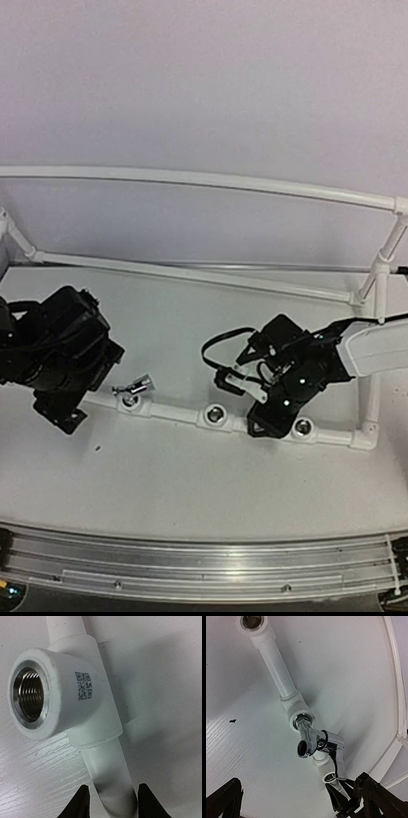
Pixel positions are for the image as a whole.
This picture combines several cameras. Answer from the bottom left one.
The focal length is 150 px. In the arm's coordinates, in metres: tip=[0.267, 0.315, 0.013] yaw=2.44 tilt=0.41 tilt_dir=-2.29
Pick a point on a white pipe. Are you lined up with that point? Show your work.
White pipe: at (108, 774)
Spot straight below the gripper: (117, 789)
Offset right in the picture ≈ -0.006 m
Offset up in the picture ≈ 0.019 m
Picture right, in the arm's axes = (cos(yaw), sin(yaw)) = (cos(2.44), sin(2.44)) = (-0.764, 0.645)
Picture up, in the arm's axes = (-sin(yaw), cos(yaw)) = (-0.645, -0.764)
Move = offset right × picture right + offset up × picture up = -0.006 × (-0.764, 0.645) + 0.019 × (-0.645, -0.764) = (-0.008, -0.018) m
New position = tip + move = (0.267, 0.315) + (-0.008, -0.018) = (0.259, 0.297) m
Distance to move = √((-0.008)² + (-0.018)²) = 0.01970 m
Lined up (within 0.02 m)? 0.01970 < 0.02, so yes
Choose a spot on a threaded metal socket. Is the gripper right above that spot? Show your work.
Threaded metal socket: at (29, 694)
Spot straight below the gripper: (117, 789)
Offset right in the picture ≈ -0.037 m
Offset up in the picture ≈ 0.063 m
Picture right, in the arm's axes = (cos(yaw), sin(yaw)) = (cos(2.44), sin(2.44)) = (-0.764, 0.645)
Picture up, in the arm's axes = (-sin(yaw), cos(yaw)) = (-0.645, -0.764)
Move = offset right × picture right + offset up × picture up = -0.037 × (-0.764, 0.645) + 0.063 × (-0.645, -0.764) = (-0.012, -0.072) m
New position = tip + move = (0.267, 0.315) + (-0.012, -0.072) = (0.255, 0.243) m
Distance to move = √((-0.012)² + (-0.072)²) = 0.073 m
Lined up (within 0.02 m)? 0.073 ≥ 0.02, so no
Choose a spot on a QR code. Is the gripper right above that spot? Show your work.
QR code: at (83, 686)
Spot straight below the gripper: (117, 789)
Offset right in the picture ≈ -0.014 m
Offset up in the picture ≈ 0.066 m
Picture right, in the arm's axes = (cos(yaw), sin(yaw)) = (cos(2.44), sin(2.44)) = (-0.764, 0.645)
Picture up, in the arm's axes = (-sin(yaw), cos(yaw)) = (-0.645, -0.764)
Move = offset right × picture right + offset up × picture up = -0.014 × (-0.764, 0.645) + 0.066 × (-0.645, -0.764) = (-0.032, -0.059) m
New position = tip + move = (0.267, 0.315) + (-0.032, -0.059) = (0.235, 0.256) m
Distance to move = √((-0.032)² + (-0.059)²) = 0.067 m
Lined up (within 0.02 m)? 0.067 ≥ 0.02, so no
